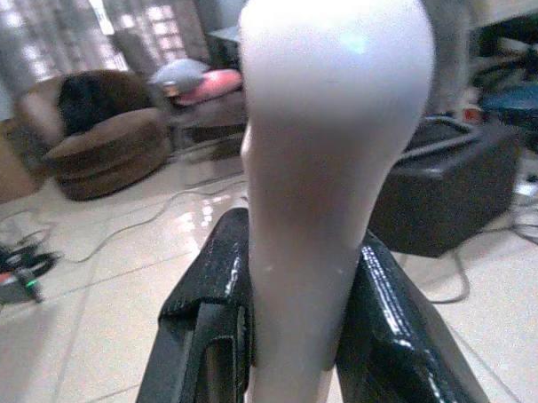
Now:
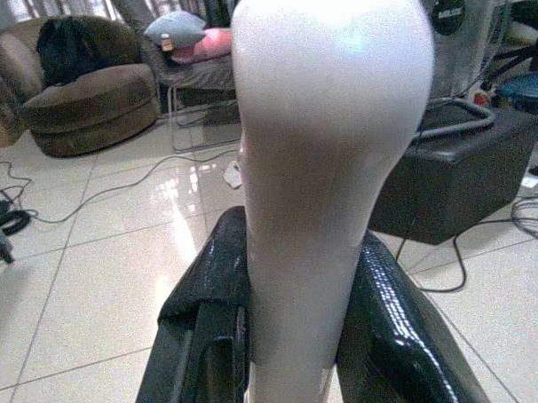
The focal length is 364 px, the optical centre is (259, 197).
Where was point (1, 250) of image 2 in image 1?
[31, 291]
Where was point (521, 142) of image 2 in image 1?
[512, 152]
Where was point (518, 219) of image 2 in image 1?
[515, 226]
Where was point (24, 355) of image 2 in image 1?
[55, 387]
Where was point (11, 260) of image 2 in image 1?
[40, 300]
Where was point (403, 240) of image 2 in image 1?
[403, 255]
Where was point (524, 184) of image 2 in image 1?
[518, 191]
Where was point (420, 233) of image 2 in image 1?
[419, 247]
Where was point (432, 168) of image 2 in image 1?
[423, 184]
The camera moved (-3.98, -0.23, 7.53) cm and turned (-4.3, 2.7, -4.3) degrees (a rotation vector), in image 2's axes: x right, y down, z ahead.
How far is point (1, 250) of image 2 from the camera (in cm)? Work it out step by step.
Same point in image 1: (31, 291)
Lens distortion: small
Corrected for the turn = (31, 291) rotated by (4.3, -2.7, 4.3) degrees = (4, 247)
Parallax in x = 4 - 1 = 3 px, too small to triangulate
Depth by eye ≈ 122.7 cm
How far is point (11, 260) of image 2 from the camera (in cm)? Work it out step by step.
Same point in image 1: (40, 300)
Lens distortion: small
Corrected for the turn = (40, 300) rotated by (4.3, -2.7, 4.3) degrees = (14, 256)
Parallax in y = 256 - 260 = -4 px, too small to triangulate
Depth by eye ≈ 125.8 cm
